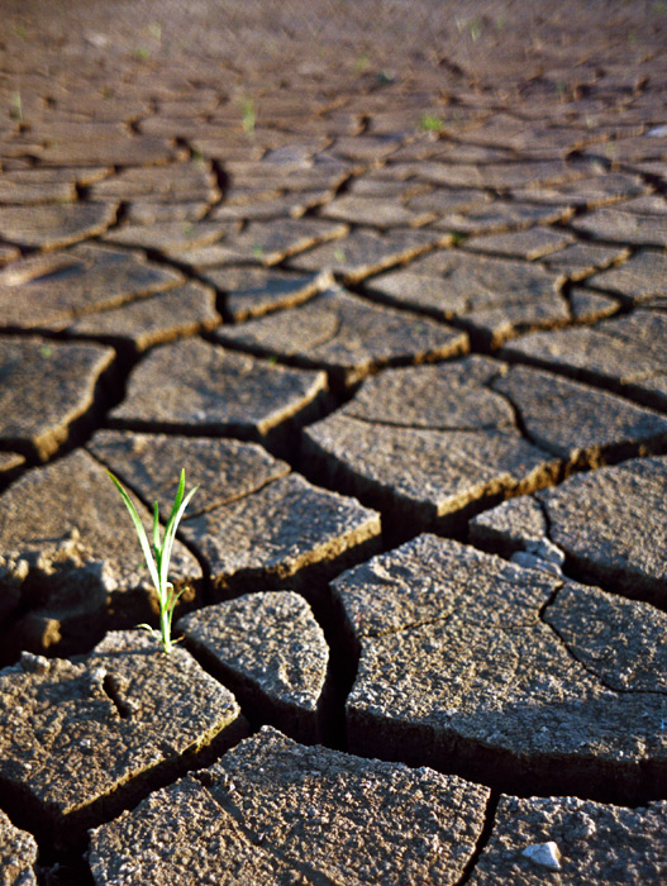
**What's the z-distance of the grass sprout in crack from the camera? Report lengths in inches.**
21.5 in.

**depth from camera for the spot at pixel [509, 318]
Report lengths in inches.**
31.8 in.

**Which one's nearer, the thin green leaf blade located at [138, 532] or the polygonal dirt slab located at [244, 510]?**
The thin green leaf blade.

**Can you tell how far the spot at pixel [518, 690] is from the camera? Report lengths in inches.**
20.4 in.

